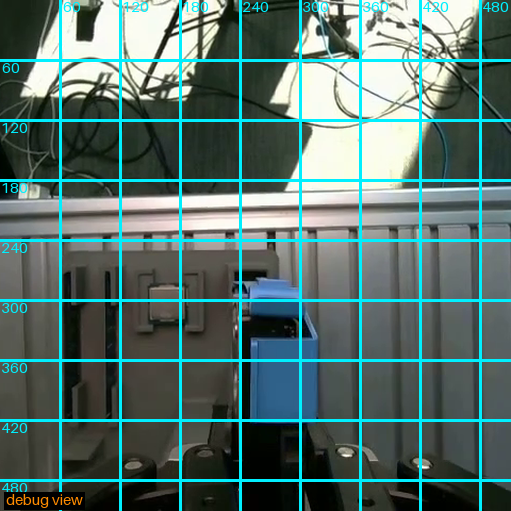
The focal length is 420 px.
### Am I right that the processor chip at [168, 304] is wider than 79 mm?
no

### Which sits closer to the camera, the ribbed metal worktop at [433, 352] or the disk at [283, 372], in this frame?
disk

